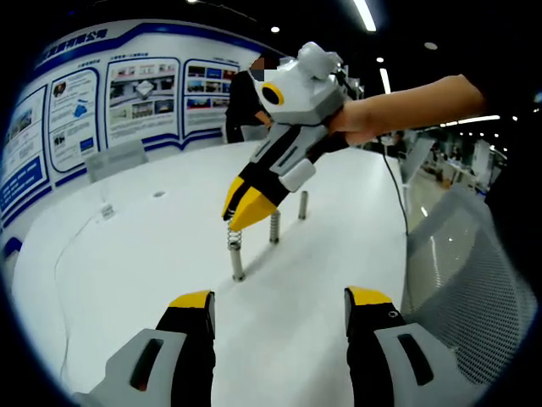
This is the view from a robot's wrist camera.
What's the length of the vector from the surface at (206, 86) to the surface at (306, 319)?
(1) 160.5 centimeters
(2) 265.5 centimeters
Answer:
(2) 265.5 centimeters
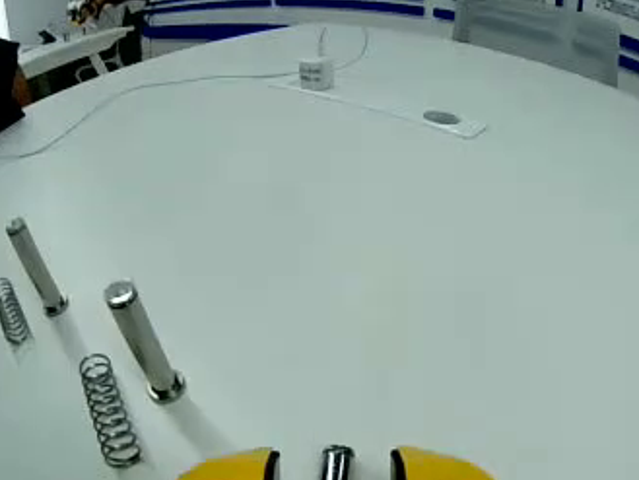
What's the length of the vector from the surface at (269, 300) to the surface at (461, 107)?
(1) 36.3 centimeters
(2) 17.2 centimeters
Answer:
(1) 36.3 centimeters
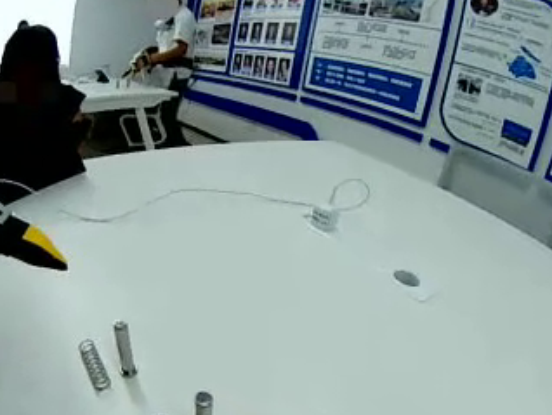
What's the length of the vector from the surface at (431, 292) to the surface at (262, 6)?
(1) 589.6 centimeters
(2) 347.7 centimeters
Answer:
(2) 347.7 centimeters
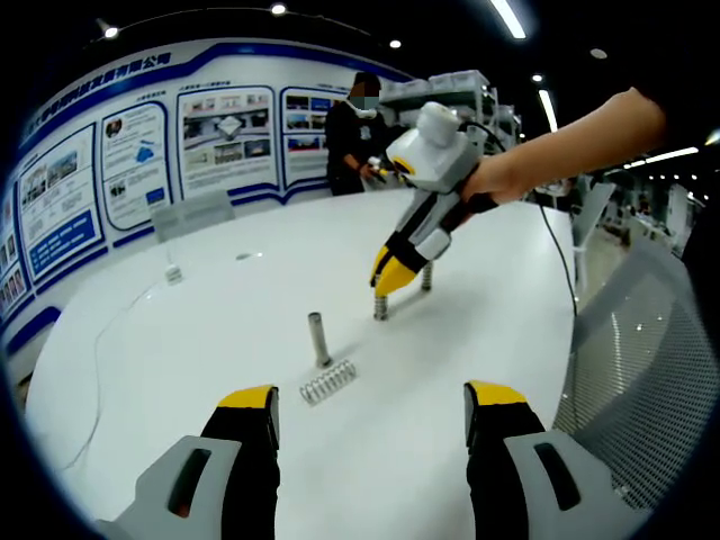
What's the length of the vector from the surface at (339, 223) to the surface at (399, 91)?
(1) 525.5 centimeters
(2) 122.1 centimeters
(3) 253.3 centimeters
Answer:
(3) 253.3 centimeters
